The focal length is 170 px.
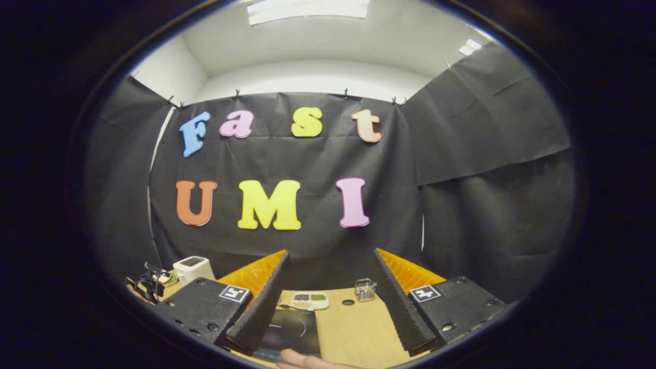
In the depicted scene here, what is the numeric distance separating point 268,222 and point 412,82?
8.459 ft

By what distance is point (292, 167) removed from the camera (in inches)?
36.99

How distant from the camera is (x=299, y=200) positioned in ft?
2.950

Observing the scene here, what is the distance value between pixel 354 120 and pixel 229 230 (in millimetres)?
1134

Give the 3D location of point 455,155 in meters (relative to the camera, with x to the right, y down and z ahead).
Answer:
(0.637, -0.189, 0.633)

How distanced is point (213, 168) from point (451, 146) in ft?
4.456

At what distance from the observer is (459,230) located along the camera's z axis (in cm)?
59.1

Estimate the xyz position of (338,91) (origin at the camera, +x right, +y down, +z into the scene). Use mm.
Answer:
(77, -902, 1137)

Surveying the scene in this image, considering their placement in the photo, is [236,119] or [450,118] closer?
[450,118]

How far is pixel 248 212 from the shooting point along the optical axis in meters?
0.844

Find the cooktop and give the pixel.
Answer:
(286, 327)

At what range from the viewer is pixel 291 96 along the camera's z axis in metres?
1.041

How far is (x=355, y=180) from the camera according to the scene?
0.938m

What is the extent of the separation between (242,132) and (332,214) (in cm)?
81.3

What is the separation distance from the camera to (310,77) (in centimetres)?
122.7

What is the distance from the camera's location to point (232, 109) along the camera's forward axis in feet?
3.034

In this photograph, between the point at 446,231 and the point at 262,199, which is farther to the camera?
the point at 262,199

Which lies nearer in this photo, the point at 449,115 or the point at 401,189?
the point at 449,115
